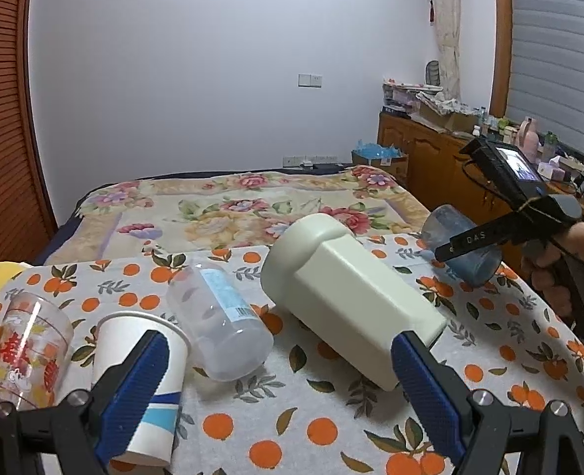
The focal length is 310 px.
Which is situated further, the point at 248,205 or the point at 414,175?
the point at 414,175

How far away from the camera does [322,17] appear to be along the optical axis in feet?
5.490

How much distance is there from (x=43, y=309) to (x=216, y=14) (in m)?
2.008

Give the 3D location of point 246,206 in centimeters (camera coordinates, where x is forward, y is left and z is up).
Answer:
(106.3, 16.0, 11.0)

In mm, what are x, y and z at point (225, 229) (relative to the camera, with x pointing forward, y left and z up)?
(917, 202, 24)

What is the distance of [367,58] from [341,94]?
1.168ft

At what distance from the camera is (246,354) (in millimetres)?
197

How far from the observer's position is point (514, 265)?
1171 millimetres

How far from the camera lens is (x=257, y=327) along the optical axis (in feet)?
0.640

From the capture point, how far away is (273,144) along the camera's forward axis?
2.089 m

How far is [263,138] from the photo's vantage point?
6.722ft

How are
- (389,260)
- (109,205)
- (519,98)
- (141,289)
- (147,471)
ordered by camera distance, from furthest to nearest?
1. (519,98)
2. (109,205)
3. (389,260)
4. (141,289)
5. (147,471)

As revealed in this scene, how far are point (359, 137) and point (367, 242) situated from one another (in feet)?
6.699

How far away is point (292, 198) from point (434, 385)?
3.577 feet

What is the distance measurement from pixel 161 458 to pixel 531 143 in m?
1.744

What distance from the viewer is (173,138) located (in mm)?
1861

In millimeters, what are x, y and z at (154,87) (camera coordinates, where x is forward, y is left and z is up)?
(1641, 875, 978)

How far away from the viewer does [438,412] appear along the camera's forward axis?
2.78 inches

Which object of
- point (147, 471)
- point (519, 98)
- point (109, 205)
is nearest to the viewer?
point (147, 471)

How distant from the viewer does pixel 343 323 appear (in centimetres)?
19.4

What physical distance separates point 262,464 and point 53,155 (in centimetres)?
233.5

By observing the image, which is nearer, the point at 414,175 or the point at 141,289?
the point at 141,289

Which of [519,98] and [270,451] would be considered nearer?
[270,451]
